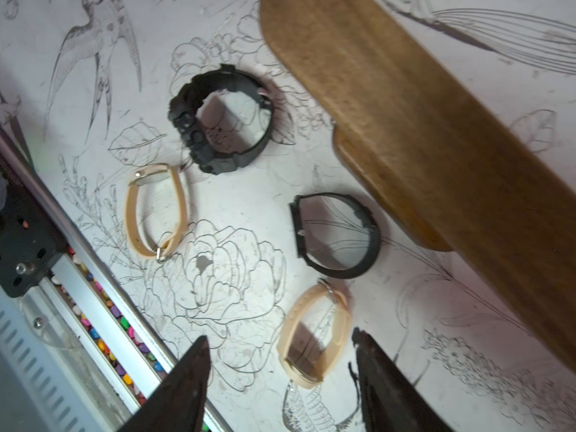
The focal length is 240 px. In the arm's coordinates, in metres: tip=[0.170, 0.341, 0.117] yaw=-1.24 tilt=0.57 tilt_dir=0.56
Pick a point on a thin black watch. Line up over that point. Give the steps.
Thin black watch: at (336, 236)
Going straight down, the gripper lands at: (300, 296)
Error right in the image: about 0.028 m
Error up in the image: about 0.041 m
Image right, in the arm's axes = (cos(yaw), sin(yaw)) = (cos(-1.24), sin(-1.24)) = (0.325, -0.946)
Image up, in the arm's axes = (-sin(yaw), cos(yaw)) = (0.946, 0.325)
Move = error right * image right + error up * image up = 0.028 * (0.325, -0.946) + 0.041 * (0.946, 0.325) = (0.048, -0.013) m
Target = tip + move = (0.170, 0.341) + (0.048, -0.013) = (0.218, 0.328) m
Distance to move = sqrt(0.048^2 + (-0.013)^2) = 0.050 m
Lined up before moving (within 0.02 m)? 0.050 >= 0.02, so no
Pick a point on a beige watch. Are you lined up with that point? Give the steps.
Beige watch: at (154, 211)
Going straight down, the gripper lands at: (300, 296)
Error right in the image: about -0.137 m
Error up in the image: about 0.061 m
Image right, in the arm's axes = (cos(yaw), sin(yaw)) = (cos(-1.24), sin(-1.24)) = (0.325, -0.946)
Image up, in the arm's axes = (-sin(yaw), cos(yaw)) = (0.946, 0.325)
Move = error right * image right + error up * image up = -0.137 * (0.325, -0.946) + 0.061 * (0.946, 0.325) = (0.013, 0.149) m
Target = tip + move = (0.170, 0.341) + (0.013, 0.149) = (0.183, 0.490) m
Distance to move = sqrt(0.013^2 + 0.149^2) = 0.150 m
Lined up (within 0.02 m)? 0.150 >= 0.02, so no
